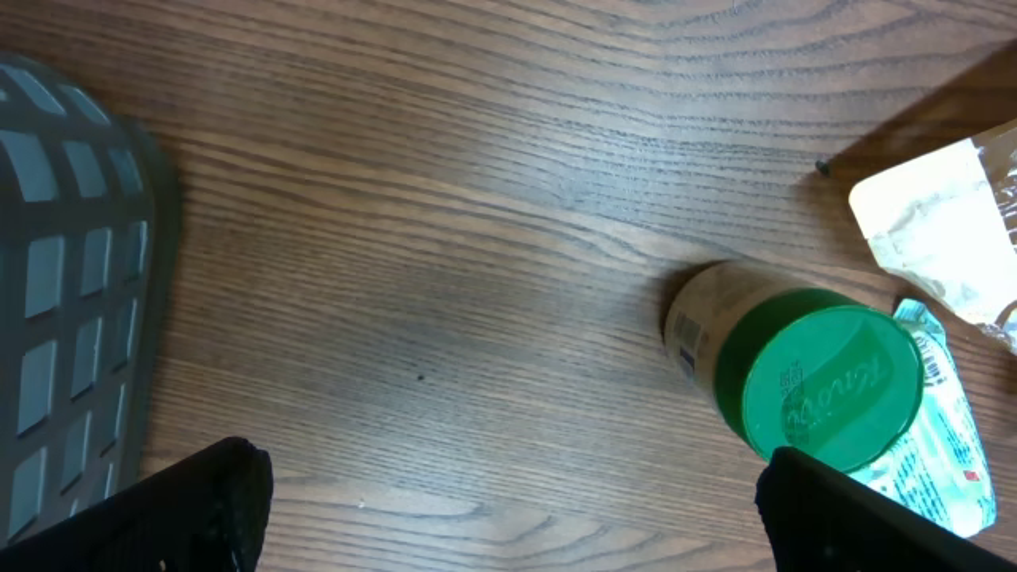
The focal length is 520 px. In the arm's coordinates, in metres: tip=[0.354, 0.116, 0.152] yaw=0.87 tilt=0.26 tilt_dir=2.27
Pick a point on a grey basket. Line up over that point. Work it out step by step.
Grey basket: pixel (86, 172)
Spot straight below the gripper: (494, 291)
Offset right in the picture ≈ -0.128 m
Offset up in the picture ≈ 0.054 m
Picture right, in the arm's axes = (cos(yaw), sin(yaw)) = (cos(0.87), sin(0.87)) = (0.645, 0.764)
Picture up, in the arm's axes = (-sin(yaw), cos(yaw)) = (-0.764, 0.645)
Move = offset right · picture right + offset up · picture up = -0.128 · (0.645, 0.764) + 0.054 · (-0.764, 0.645) = (-0.124, -0.063) m
Target = tip + move = (0.354, 0.116) + (-0.124, -0.063) = (0.230, 0.053) m
Length of the move = √((-0.124)² + (-0.063)²) = 0.139 m
Lined up already (within 0.02 m)? 0.139 ≥ 0.02, so no
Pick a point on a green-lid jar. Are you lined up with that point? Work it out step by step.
Green-lid jar: pixel (803, 363)
Spot straight below the gripper: (494, 291)
Offset right in the picture ≈ 0.105 m
Offset up in the picture ≈ -0.008 m
Picture right, in the arm's axes = (cos(yaw), sin(yaw)) = (cos(0.87), sin(0.87)) = (0.645, 0.764)
Picture up, in the arm's axes = (-sin(yaw), cos(yaw)) = (-0.764, 0.645)
Move = offset right · picture right + offset up · picture up = 0.105 · (0.645, 0.764) + (-0.008) · (-0.764, 0.645) = (0.074, 0.075) m
Target = tip + move = (0.354, 0.116) + (0.074, 0.075) = (0.428, 0.191) m
Length of the move = √(0.074² + 0.075²) = 0.105 m
Lined up (within 0.02 m)? 0.105 ≥ 0.02, so no
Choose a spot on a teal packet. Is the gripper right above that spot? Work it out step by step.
Teal packet: pixel (930, 471)
Spot straight below the gripper: (494, 291)
Offset right in the picture ≈ 0.212 m
Offset up in the picture ≈ -0.084 m
Picture right, in the arm's axes = (cos(yaw), sin(yaw)) = (cos(0.87), sin(0.87)) = (0.645, 0.764)
Picture up, in the arm's axes = (-sin(yaw), cos(yaw)) = (-0.764, 0.645)
Move = offset right · picture right + offset up · picture up = 0.212 · (0.645, 0.764) + (-0.084) · (-0.764, 0.645) = (0.201, 0.108) m
Target = tip + move = (0.354, 0.116) + (0.201, 0.108) = (0.555, 0.224) m
Length of the move = √(0.201² + 0.108²) = 0.228 m
Lined up (within 0.02 m)? 0.228 ≥ 0.02, so no
